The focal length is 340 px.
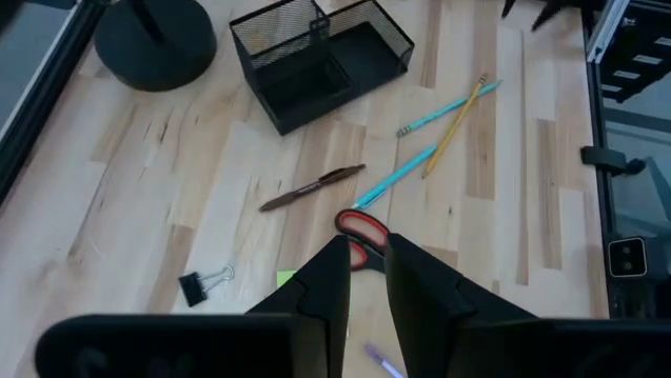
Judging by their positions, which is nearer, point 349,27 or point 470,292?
point 470,292

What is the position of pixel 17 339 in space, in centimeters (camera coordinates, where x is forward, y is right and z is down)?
(35.1, -32.9, 15.6)

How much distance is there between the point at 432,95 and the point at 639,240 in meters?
0.302

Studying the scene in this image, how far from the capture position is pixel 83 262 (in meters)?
0.381

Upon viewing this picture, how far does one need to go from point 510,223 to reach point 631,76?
52.4cm

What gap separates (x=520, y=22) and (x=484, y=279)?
42.4cm

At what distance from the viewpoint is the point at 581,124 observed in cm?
48.9

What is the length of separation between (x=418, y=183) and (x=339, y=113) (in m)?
0.143

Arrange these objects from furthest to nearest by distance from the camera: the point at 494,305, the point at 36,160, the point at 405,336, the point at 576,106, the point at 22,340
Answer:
the point at 576,106, the point at 36,160, the point at 22,340, the point at 405,336, the point at 494,305

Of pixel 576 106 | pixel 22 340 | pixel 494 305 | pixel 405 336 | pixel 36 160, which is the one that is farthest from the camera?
pixel 576 106

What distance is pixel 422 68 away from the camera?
504 mm

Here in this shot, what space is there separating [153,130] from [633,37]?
0.812 metres

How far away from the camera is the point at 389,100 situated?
1.575 feet

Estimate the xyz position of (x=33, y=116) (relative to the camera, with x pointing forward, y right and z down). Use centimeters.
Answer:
(42.3, -37.5, -9.0)

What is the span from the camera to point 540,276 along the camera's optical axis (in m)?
0.408

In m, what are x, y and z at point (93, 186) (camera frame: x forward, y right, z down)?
(0.411, -0.293, -0.002)

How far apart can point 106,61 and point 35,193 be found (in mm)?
185

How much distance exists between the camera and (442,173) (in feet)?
1.466

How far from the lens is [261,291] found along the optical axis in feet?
1.256

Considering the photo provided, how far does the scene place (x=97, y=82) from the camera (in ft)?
1.506

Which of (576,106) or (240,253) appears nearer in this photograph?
(240,253)

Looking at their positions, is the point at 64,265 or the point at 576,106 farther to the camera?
the point at 576,106

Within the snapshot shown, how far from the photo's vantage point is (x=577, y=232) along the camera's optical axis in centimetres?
43.0
